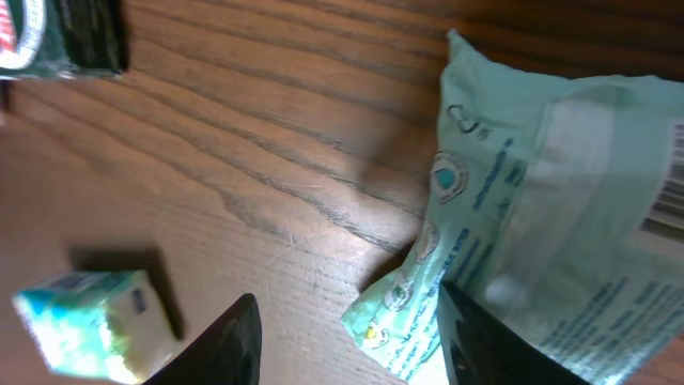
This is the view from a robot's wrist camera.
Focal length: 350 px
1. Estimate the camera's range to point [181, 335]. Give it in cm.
19.0 centimeters
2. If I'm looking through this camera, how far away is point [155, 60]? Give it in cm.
14.1 centimeters
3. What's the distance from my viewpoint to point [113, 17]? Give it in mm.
139 millimeters
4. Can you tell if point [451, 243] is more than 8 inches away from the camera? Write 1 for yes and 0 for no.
0
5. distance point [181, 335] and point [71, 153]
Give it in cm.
11.2 centimeters
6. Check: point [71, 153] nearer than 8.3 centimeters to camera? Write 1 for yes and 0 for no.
0
